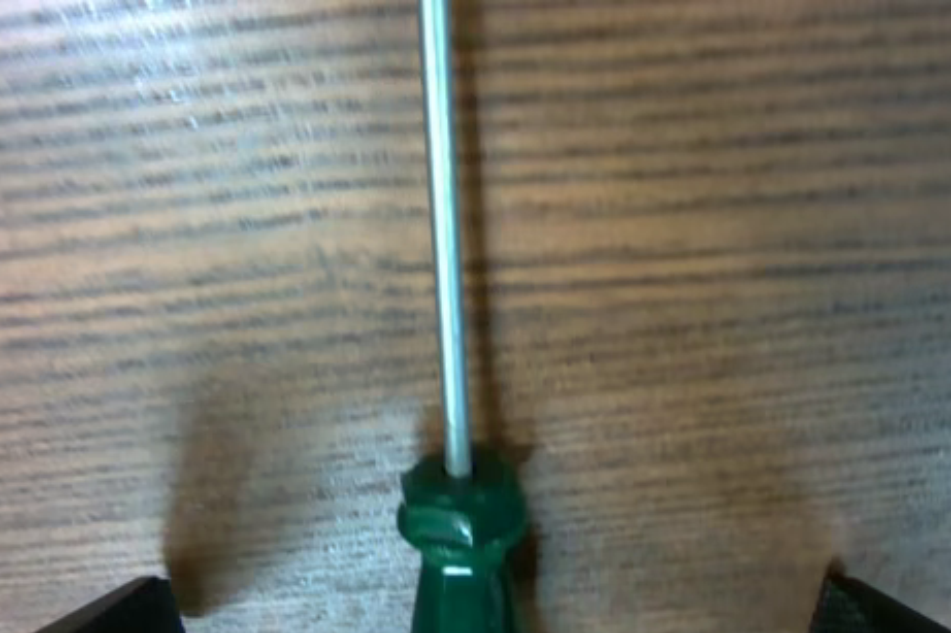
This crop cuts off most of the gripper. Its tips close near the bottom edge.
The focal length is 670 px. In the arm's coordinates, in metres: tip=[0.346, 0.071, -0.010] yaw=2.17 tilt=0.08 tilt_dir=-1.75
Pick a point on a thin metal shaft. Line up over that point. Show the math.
Thin metal shaft: at (440, 48)
Spot straight below the gripper: (496, 610)
Error right in the picture ~ -0.006 m
Error up in the picture ~ 0.073 m
Picture right, in the arm's axes = (cos(yaw), sin(yaw)) = (cos(2.17), sin(2.17)) = (-0.564, 0.826)
Picture up, in the arm's axes = (-sin(yaw), cos(yaw)) = (-0.826, -0.564)
Move = error right * picture right + error up * picture up = -0.006 * (-0.564, 0.826) + 0.073 * (-0.826, -0.564) = (-0.057, -0.046) m
Goal = tip + move = (0.346, 0.071) + (-0.057, -0.046) = (0.289, 0.025) m
Distance to move = sqrt((-0.057)**2 + (-0.046)**2) = 0.073 m
Lined up to begin with (within 0.02 m)? 0.073 >= 0.02, so no
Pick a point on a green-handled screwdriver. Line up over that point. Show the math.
Green-handled screwdriver: at (463, 518)
Spot straight below the gripper: (496, 610)
Error right in the picture ~ -0.003 m
Error up in the picture ~ 0.024 m
Picture right, in the arm's axes = (cos(yaw), sin(yaw)) = (cos(2.17), sin(2.17)) = (-0.564, 0.826)
Picture up, in the arm's axes = (-sin(yaw), cos(yaw)) = (-0.826, -0.564)
Move = error right * picture right + error up * picture up = -0.003 * (-0.564, 0.826) + 0.024 * (-0.826, -0.564) = (-0.018, -0.016) m
Goal = tip + move = (0.346, 0.071) + (-0.018, -0.016) = (0.328, 0.055) m
Distance to move = sqrt((-0.018)**2 + (-0.016)**2) = 0.024 m
Lined up to begin with (within 0.02 m)? 0.024 >= 0.02, so no
